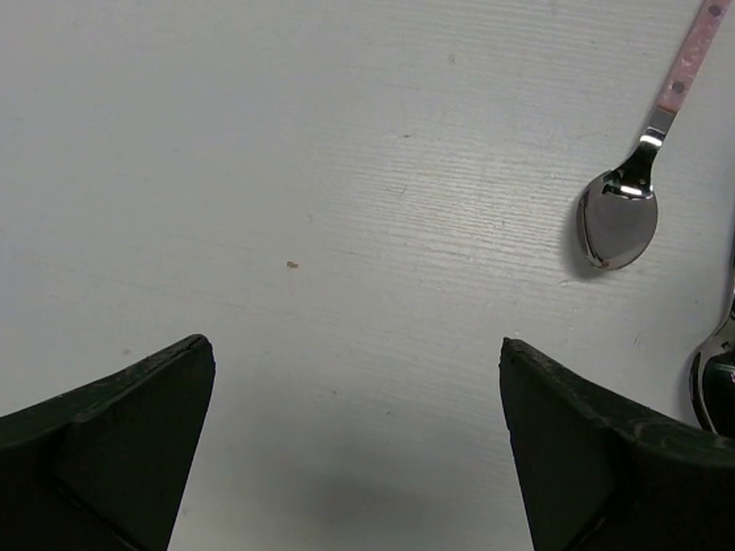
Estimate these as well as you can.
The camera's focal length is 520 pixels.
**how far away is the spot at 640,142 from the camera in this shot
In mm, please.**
Roughly 280 mm from the viewpoint.

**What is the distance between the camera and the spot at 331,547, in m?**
Approximately 0.295 m.

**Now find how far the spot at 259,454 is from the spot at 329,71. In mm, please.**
Approximately 234 mm.

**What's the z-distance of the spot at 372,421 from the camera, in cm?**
Around 29.7 cm.

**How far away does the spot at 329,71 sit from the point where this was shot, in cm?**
The spot at 329,71 sits about 31.6 cm away.

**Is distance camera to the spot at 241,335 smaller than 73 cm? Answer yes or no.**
Yes.

